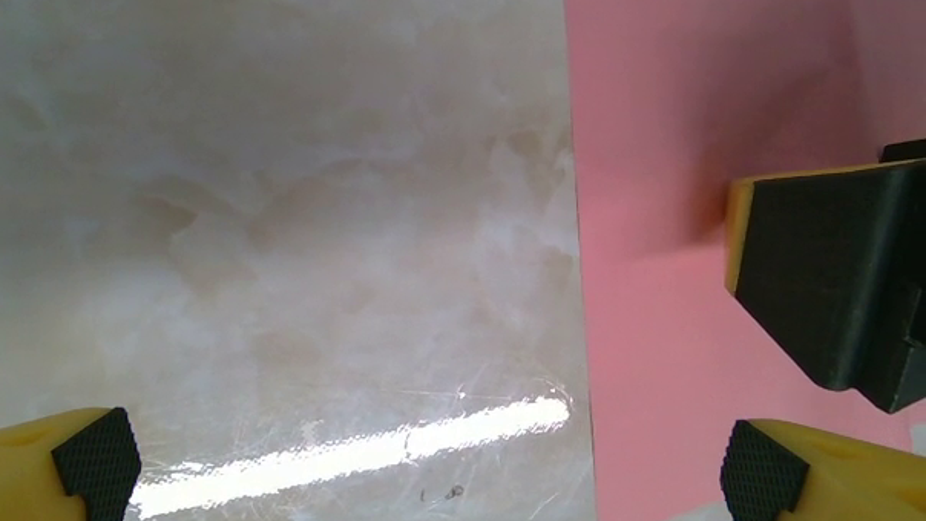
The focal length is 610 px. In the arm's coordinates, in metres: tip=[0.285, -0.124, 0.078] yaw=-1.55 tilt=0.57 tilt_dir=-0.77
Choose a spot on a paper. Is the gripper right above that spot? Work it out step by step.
Paper: pixel (681, 127)
Going straight down, the gripper lands at: (322, 342)
Offset right in the image ≈ 0.116 m
Offset up in the image ≈ 0.059 m
Image right, in the arm's axes = (cos(yaw), sin(yaw)) = (cos(-1.55), sin(-1.55)) = (0.021, -1.000)
Image up, in the arm's axes = (-sin(yaw), cos(yaw)) = (1.000, 0.021)
Move = offset right * image right + offset up * image up = 0.116 * (0.021, -1.000) + 0.059 * (1.000, 0.021) = (0.061, -0.115) m
Target = tip + move = (0.285, -0.124) + (0.061, -0.115) = (0.346, -0.239) m
Length of the move = sqrt(0.061^2 + (-0.115)^2) = 0.130 m
Lined up (within 0.02 m)? 0.130 >= 0.02, so no
